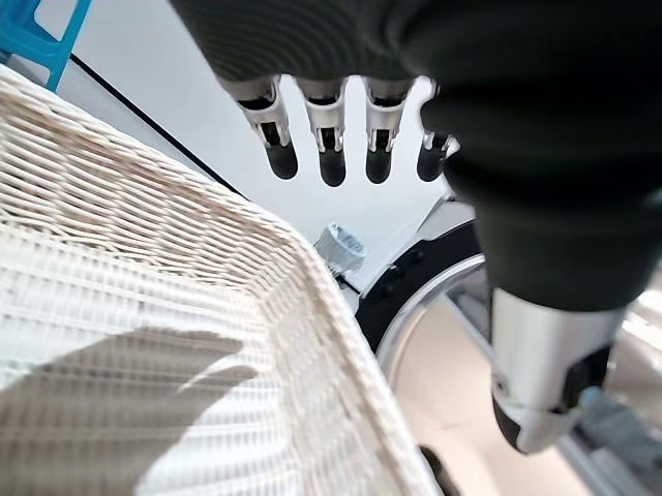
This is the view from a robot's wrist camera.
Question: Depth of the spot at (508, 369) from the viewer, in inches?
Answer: 3.2 in

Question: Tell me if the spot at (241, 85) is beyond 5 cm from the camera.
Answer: yes

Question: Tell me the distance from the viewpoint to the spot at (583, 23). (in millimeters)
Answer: 41 mm

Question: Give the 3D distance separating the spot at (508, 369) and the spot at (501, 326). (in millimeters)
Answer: 14 mm

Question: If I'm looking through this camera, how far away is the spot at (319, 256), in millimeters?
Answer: 233 mm

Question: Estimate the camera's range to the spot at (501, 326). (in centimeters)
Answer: 7.6 cm

